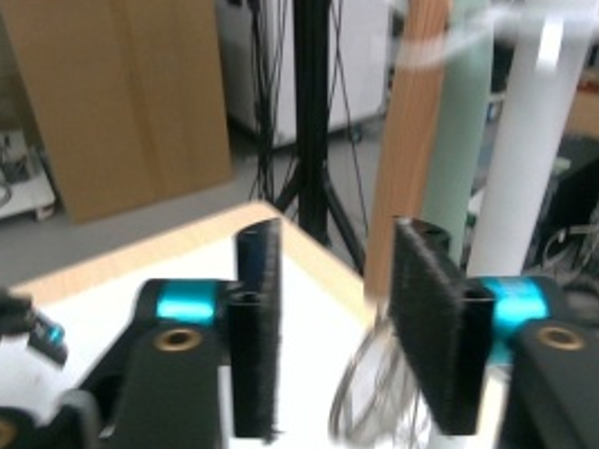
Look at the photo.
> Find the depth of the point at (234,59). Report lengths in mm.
2395 millimeters.
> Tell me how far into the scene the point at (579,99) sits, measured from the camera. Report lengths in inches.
91.8 inches.
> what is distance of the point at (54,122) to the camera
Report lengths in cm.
180.5 centimeters.
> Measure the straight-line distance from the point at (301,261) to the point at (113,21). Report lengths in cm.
142.8 centimeters.
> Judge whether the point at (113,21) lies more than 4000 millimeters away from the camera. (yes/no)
No.
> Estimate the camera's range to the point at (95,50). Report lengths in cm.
175.2 centimeters.
